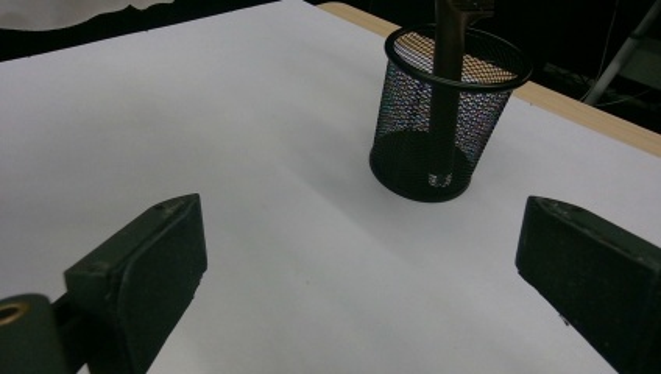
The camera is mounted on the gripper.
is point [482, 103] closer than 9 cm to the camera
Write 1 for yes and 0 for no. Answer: 0
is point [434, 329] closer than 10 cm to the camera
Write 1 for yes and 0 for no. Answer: 0
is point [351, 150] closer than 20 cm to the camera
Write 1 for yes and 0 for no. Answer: 0
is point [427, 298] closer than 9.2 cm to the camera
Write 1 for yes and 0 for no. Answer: 0
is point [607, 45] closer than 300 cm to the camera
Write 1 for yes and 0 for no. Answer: 1
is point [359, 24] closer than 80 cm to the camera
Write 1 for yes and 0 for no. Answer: 1
